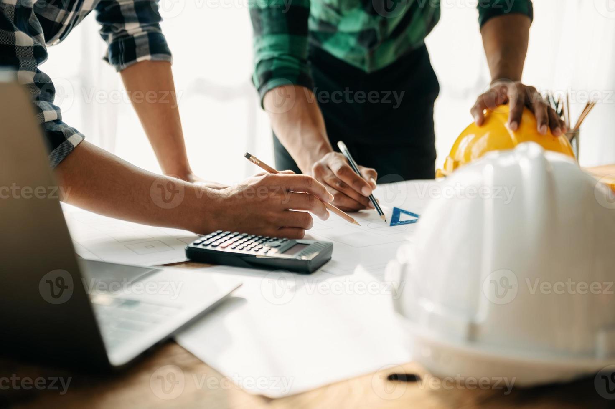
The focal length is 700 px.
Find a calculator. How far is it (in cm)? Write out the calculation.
Location: (259, 251)
Edges: (186, 247), (329, 256)
Span in the image = sqrt((329 - 186)^2 + (256 - 247)^2) = 143 px
Actual span: about 15.1 cm
Depth = focal length * actual span / span in the image = 700 * 15.1 / 143 = 73.9 cm
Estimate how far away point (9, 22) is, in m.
0.732
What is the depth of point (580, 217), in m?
0.478
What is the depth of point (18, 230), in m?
0.479
